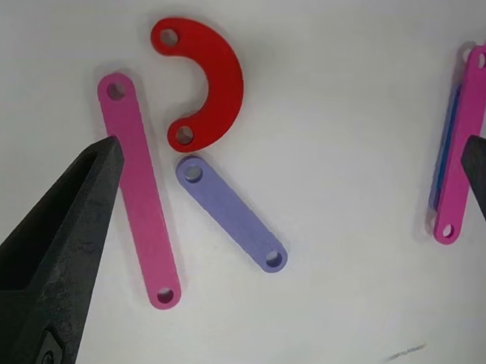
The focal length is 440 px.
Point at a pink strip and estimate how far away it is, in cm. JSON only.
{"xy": [138, 188], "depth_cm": 22.8}
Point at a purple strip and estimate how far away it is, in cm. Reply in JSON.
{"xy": [232, 212], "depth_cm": 24.7}
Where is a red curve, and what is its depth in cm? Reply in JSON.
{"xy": [215, 87], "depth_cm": 23.1}
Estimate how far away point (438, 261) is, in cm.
30.6
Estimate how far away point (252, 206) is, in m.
0.255
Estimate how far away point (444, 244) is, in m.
0.305
